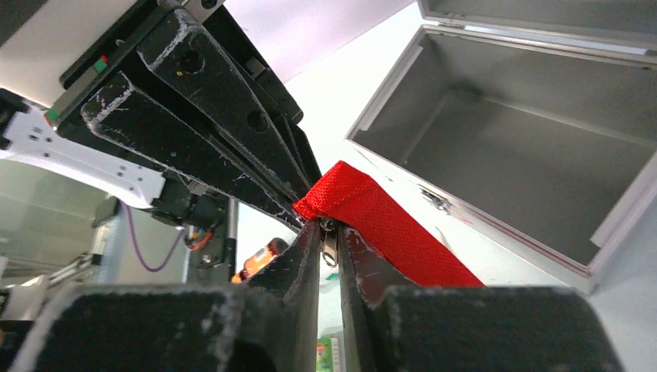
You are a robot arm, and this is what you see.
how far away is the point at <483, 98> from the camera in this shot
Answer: Maybe 42.0 centimetres.
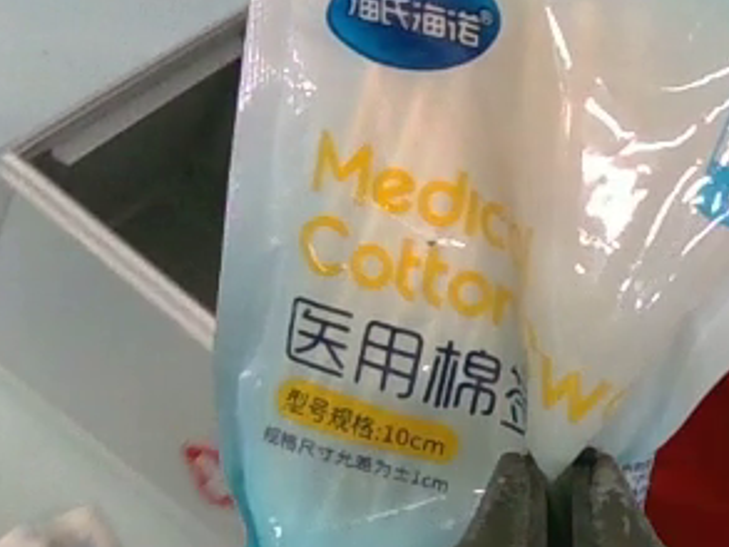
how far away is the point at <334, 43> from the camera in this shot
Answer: Maybe 13.6 centimetres.
